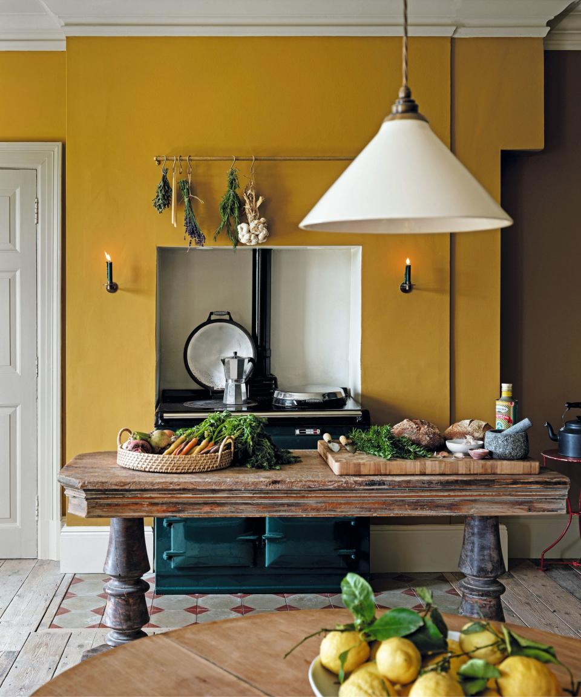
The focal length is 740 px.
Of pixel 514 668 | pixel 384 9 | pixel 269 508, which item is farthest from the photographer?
pixel 384 9

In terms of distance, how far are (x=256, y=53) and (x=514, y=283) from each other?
2053 mm

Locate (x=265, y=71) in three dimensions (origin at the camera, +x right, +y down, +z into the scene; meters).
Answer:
(-0.14, -1.58, 4.20)

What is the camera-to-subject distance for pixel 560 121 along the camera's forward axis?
448 cm

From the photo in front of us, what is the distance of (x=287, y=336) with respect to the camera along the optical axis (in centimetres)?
465

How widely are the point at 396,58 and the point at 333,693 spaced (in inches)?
149

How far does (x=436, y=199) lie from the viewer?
1.27 m

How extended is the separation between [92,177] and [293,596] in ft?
8.44

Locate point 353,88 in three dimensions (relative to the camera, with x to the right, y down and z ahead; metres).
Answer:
(0.36, -1.49, 4.21)

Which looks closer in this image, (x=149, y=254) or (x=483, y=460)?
(x=483, y=460)

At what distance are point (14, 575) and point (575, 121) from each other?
14.0ft

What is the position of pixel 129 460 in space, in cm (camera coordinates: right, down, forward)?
(-59, 41, 269)

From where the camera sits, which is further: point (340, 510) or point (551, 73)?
point (551, 73)

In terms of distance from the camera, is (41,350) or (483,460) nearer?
(483,460)

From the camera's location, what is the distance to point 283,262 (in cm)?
461

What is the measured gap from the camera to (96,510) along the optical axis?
2.54m

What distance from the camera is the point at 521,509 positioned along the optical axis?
2.61 m

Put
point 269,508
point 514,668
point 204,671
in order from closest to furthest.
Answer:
point 514,668 → point 204,671 → point 269,508

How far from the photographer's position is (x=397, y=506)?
8.46 ft

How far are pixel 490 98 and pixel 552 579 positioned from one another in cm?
277

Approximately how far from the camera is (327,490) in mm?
2549

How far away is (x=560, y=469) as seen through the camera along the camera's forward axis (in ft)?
15.0

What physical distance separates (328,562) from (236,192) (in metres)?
2.10
